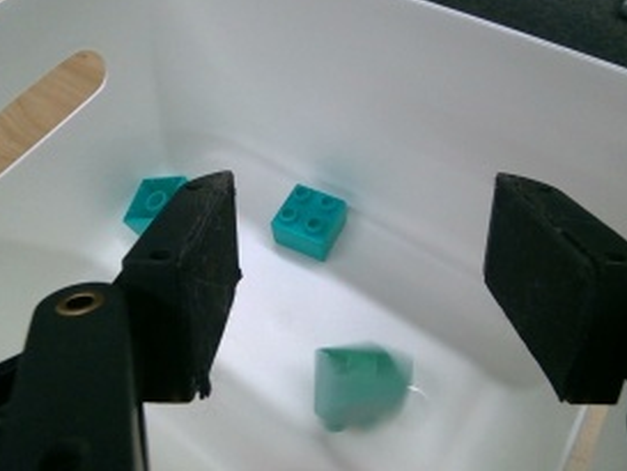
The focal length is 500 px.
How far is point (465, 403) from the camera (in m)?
0.23
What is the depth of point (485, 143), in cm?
20.1
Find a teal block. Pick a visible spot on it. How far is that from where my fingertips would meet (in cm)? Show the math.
Where the fingertips would meet: at (362, 224), depth ≈ 11.2 cm
Teal block: at (311, 214), depth ≈ 27.5 cm
Ahead = object depth - fingertip depth = 27.5 - 11.2 = 16.3 cm
Right of the fingertips ≈ -1.5 cm
Down from the fingertips ≈ 0.4 cm
Total distance = √(ahead² + right² + down²) = √(16.3² + (-1.5)² + 0.4²) = 16.4 cm
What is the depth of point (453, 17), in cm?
16.7
